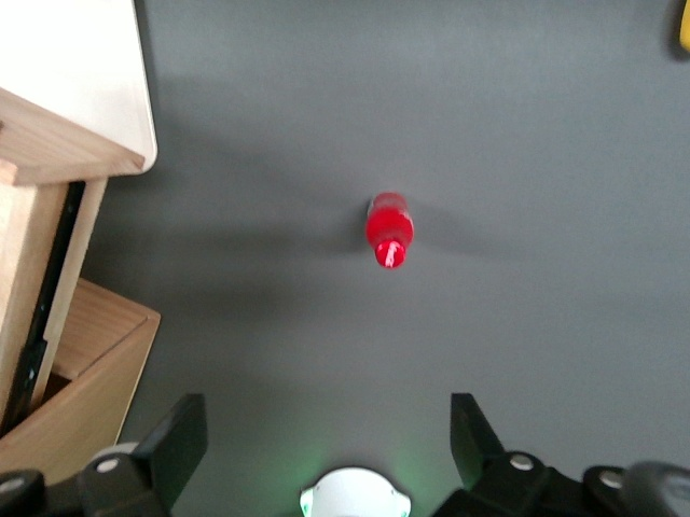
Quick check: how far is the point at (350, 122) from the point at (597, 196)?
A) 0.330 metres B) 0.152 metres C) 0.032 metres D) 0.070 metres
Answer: A) 0.330 metres
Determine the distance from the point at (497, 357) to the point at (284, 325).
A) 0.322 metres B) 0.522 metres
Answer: A) 0.322 metres
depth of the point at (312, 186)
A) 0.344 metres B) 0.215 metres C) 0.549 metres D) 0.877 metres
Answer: C) 0.549 metres
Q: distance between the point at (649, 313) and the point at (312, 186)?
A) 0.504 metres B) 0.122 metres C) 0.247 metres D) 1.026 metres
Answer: A) 0.504 metres
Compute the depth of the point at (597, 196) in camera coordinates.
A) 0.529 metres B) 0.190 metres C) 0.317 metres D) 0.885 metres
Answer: A) 0.529 metres
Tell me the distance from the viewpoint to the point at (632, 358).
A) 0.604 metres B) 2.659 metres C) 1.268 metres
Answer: A) 0.604 metres
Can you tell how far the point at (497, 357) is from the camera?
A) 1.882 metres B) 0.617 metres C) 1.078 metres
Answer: B) 0.617 metres
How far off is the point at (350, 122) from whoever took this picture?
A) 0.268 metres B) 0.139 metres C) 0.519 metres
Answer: C) 0.519 metres
